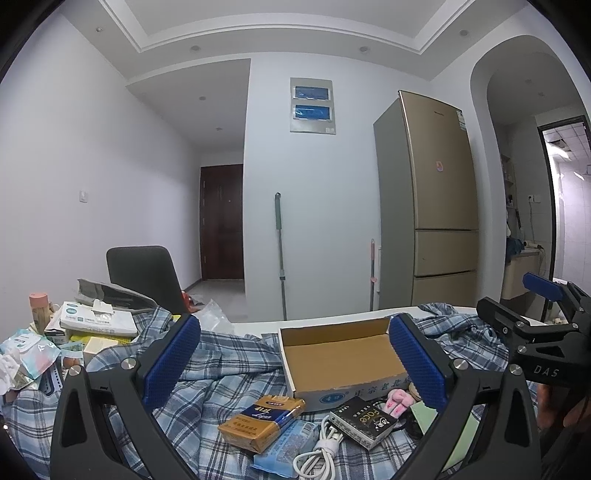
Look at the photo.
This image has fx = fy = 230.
Distance of the pink plush bunny at 397,401 from the lens (centimeters)? -> ~20.9 centimetres.
What distance separates the empty cardboard box at 340,355 from the camera (centimeters)? -> ~36.9 centimetres.
Find the distance between the blue plaid cloth at 229,369 and the camera. Report lengths in centimeters. -> ~29.5 centimetres.
The black carton at 364,421 — depth (centimeters)? -> ~17.9 centimetres.
